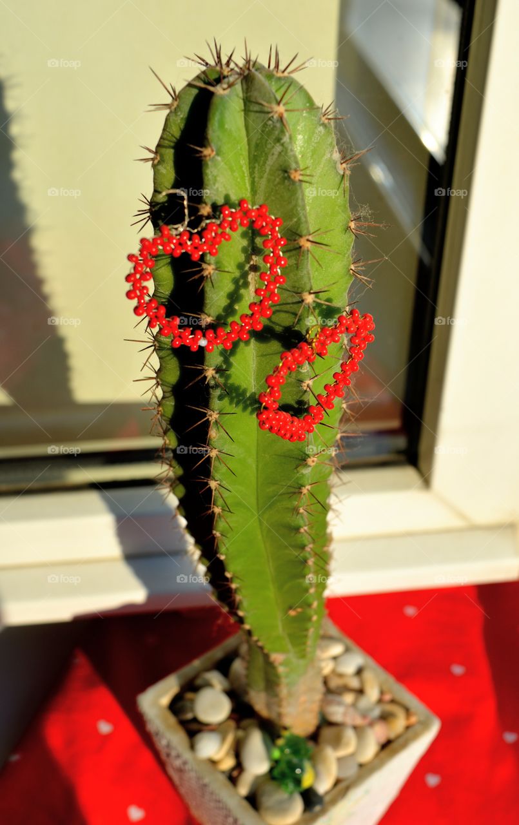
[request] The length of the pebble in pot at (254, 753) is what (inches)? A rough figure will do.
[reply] 1 in
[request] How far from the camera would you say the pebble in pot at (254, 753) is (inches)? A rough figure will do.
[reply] 15 in
